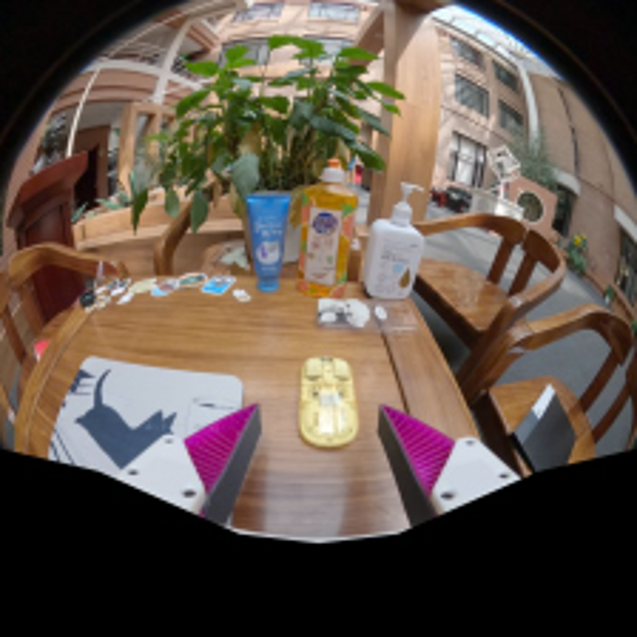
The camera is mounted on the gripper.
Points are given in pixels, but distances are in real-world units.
<question>Please determine how far apart the spot at (391, 521) and the spot at (300, 314) are.</question>
<answer>29.9 centimetres</answer>
<question>For the log: distance between the spot at (436, 197) and the spot at (410, 382)?</question>
<answer>710.6 centimetres</answer>
<question>Let me know the depth of the spot at (436, 197).</question>
<answer>569.8 centimetres</answer>
<question>Compute the depth of the spot at (300, 314) in camera coordinates.</question>
<answer>37.1 centimetres</answer>
